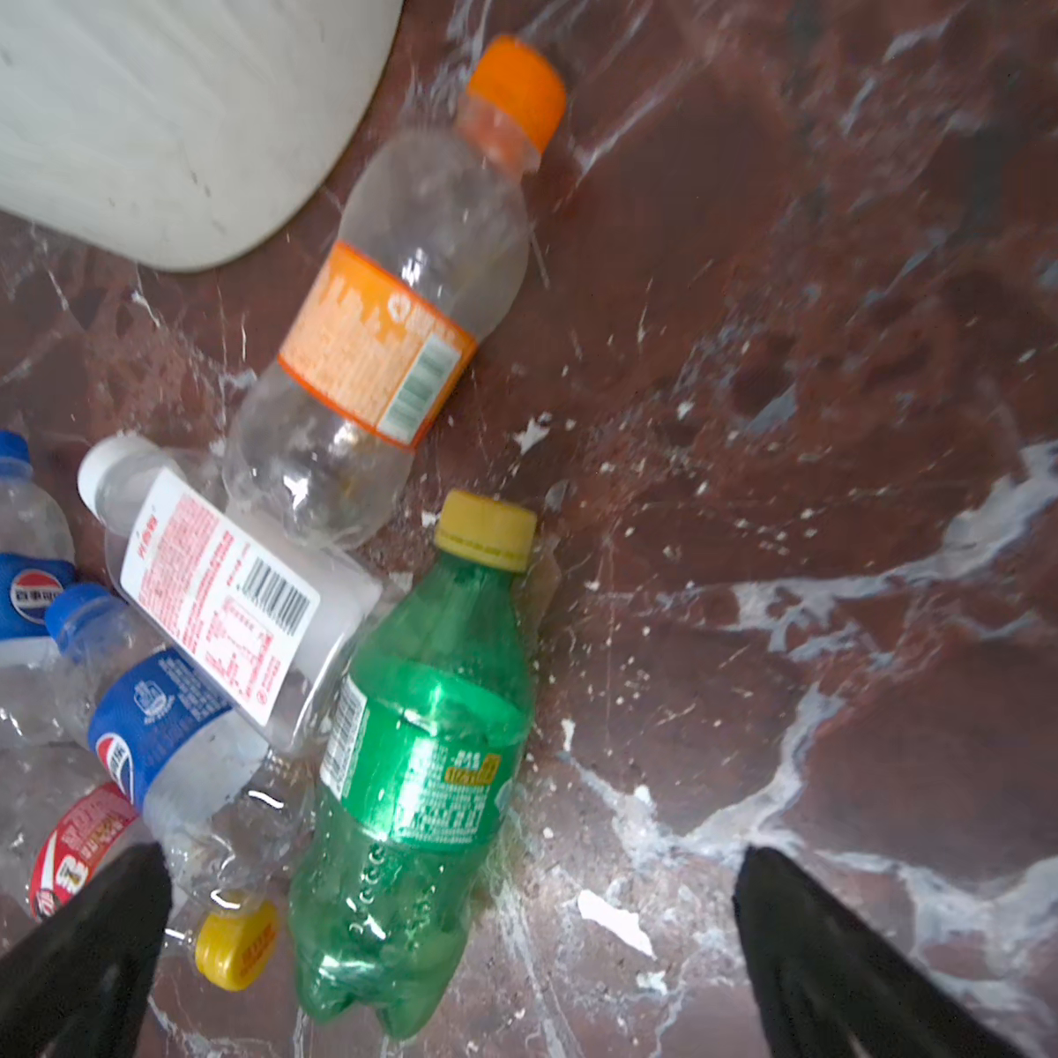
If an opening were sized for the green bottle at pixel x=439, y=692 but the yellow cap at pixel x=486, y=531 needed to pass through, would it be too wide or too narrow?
too wide
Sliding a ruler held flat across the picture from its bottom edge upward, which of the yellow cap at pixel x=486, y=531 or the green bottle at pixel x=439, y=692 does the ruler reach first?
the green bottle
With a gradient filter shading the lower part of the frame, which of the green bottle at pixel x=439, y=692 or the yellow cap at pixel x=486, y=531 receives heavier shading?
the green bottle
